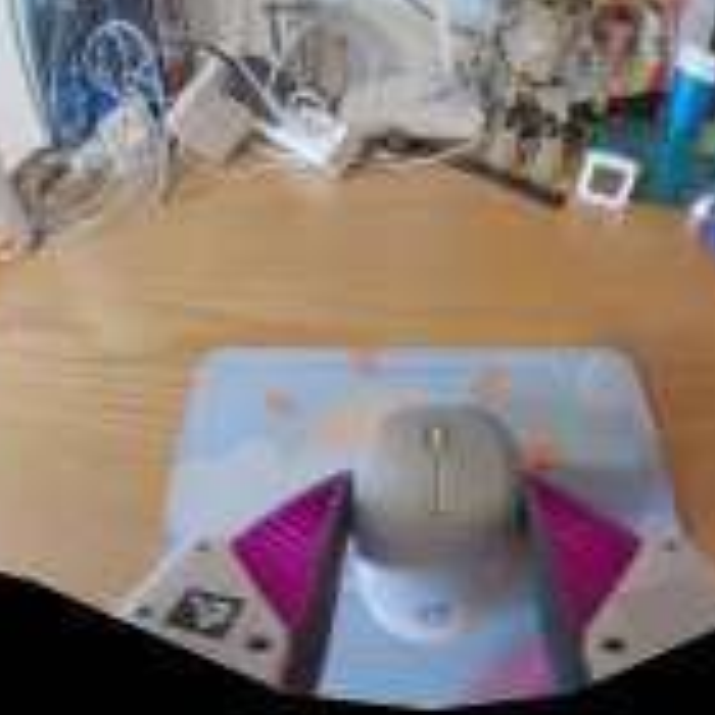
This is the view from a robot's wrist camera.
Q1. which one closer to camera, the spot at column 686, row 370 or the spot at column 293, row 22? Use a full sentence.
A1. In the depth comparison of the spot at column 686, row 370 and the spot at column 293, row 22, the closer one is the spot at column 686, row 370.

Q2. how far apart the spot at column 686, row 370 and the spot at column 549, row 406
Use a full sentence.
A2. The distance of the spot at column 686, row 370 from the spot at column 549, row 406 is about 10.3 cm.

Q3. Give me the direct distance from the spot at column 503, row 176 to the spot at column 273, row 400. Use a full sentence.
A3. The distance from the spot at column 503, row 176 to the spot at column 273, row 400 is 26.5 cm.

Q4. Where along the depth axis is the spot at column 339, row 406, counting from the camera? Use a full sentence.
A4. In this image, the depth of the spot at column 339, row 406 is roughly 23.8 cm.

